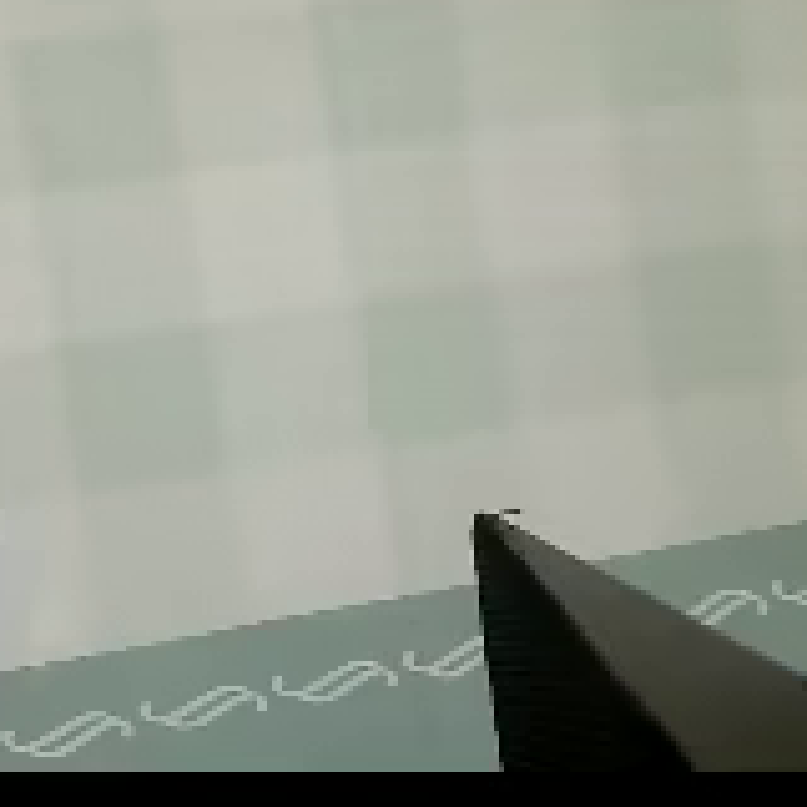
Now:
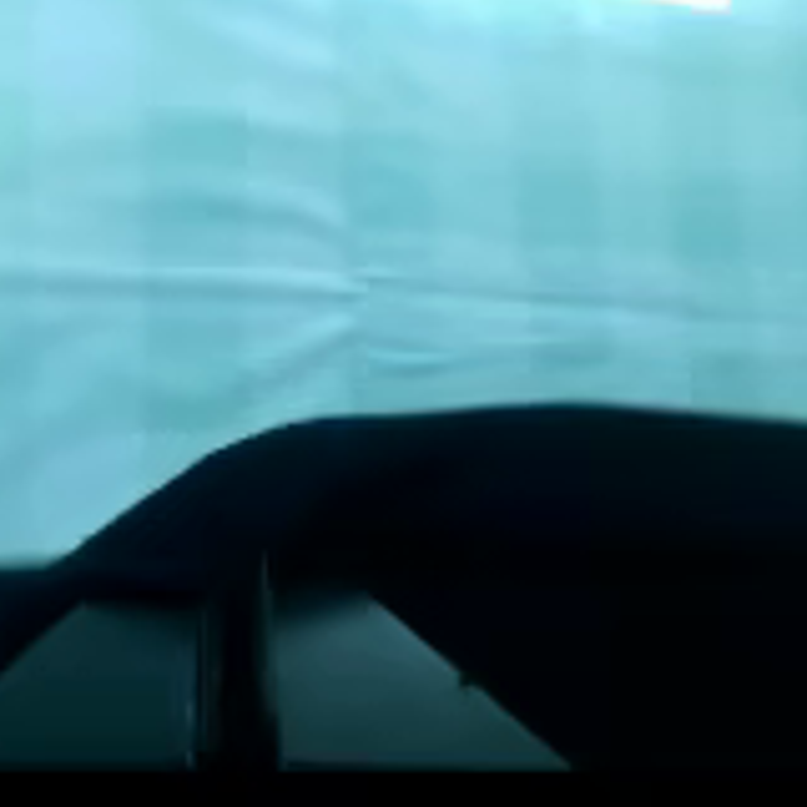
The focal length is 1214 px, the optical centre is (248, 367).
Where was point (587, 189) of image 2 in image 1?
out of view
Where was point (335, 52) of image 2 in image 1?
out of view
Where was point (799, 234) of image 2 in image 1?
out of view
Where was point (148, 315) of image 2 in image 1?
out of view
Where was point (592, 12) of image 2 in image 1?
out of view
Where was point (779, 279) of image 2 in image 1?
out of view
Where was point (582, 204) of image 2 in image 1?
out of view
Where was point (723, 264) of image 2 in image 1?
out of view
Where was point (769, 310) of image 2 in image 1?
out of view
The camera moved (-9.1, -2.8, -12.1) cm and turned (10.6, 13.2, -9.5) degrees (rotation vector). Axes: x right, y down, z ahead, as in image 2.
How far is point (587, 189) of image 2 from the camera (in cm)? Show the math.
Same point in image 1: out of view, so can't triangulate
Estimated depth: about 48.9 cm
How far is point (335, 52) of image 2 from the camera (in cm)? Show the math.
Same point in image 1: out of view, so can't triangulate
Estimated depth: about 46.4 cm
